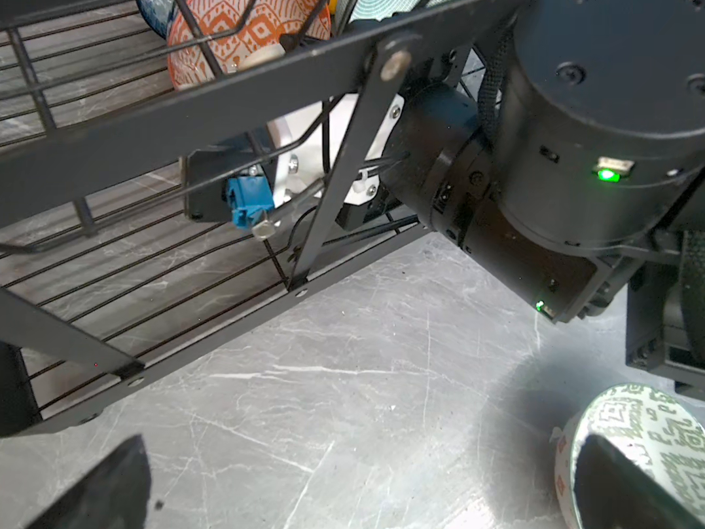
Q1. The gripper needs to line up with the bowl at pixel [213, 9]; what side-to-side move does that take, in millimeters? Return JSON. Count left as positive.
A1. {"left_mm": 104}

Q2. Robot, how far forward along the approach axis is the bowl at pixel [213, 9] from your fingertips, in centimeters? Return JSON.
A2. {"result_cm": 28.0}

